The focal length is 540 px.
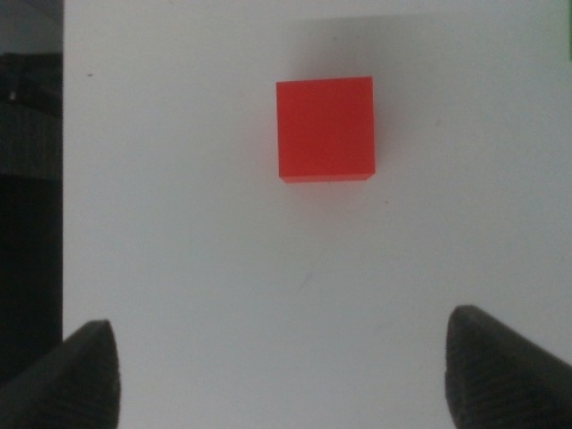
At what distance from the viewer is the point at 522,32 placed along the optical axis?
12.64 inches

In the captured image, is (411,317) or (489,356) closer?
(489,356)

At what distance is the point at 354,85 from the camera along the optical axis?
0.889 ft

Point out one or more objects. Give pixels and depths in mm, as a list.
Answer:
- red cube (328, 129): 272 mm

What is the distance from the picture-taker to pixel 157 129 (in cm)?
33.7

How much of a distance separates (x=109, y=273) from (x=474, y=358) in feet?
0.91

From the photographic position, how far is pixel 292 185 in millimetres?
329

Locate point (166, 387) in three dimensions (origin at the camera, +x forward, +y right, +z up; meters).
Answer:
(0.333, -0.074, -0.107)

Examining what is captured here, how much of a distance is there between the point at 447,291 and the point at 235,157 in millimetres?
150

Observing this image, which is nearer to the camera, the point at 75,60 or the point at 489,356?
the point at 489,356

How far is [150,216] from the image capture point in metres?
0.34

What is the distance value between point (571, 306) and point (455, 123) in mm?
123

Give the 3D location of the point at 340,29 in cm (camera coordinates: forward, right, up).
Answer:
(33.0, 3.3, 11.3)

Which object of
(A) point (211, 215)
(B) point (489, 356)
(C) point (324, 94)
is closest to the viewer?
(B) point (489, 356)

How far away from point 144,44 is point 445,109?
0.19m

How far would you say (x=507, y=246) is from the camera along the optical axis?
0.32 metres

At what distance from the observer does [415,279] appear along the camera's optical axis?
1.055ft

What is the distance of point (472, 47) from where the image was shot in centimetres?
32.3
